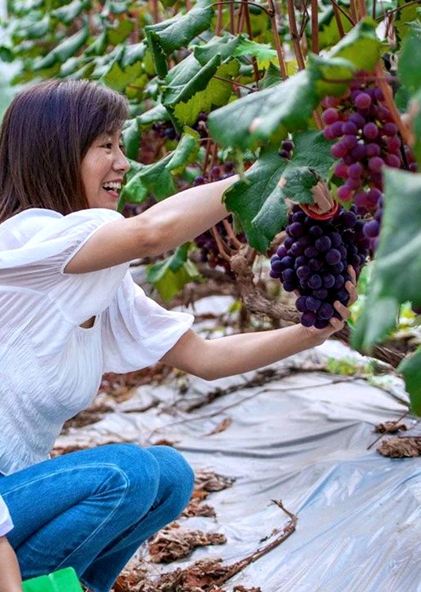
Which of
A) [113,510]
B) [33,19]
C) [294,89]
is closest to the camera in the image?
[294,89]

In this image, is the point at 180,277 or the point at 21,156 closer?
the point at 21,156

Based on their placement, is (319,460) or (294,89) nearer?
(294,89)

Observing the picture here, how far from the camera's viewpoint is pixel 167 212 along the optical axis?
2.26m

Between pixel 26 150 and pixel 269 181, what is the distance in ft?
2.37

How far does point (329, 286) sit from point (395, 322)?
29.5 inches

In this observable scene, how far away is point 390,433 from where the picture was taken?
3.59m

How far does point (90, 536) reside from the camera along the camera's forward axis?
243 centimetres

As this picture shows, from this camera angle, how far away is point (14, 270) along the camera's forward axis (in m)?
2.43

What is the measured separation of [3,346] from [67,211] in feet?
1.10

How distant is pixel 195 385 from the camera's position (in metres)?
4.90

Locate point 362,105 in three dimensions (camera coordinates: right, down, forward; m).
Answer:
(0.22, -0.28, 1.64)

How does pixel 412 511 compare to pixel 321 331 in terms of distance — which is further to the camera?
pixel 412 511

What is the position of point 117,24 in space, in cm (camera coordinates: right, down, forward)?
(-43, -124, 518)

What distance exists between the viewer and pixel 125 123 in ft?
9.66

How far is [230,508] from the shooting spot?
144 inches

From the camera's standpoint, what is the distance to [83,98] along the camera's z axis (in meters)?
2.56

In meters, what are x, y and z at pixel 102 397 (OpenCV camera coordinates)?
(-0.49, 0.46, 5.16)

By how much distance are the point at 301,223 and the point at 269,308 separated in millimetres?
1067

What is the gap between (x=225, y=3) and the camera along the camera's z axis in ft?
8.30

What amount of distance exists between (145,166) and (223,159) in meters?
0.71

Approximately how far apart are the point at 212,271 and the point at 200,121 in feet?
6.91

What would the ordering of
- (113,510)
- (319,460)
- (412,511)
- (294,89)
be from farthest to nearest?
1. (319,460)
2. (412,511)
3. (113,510)
4. (294,89)
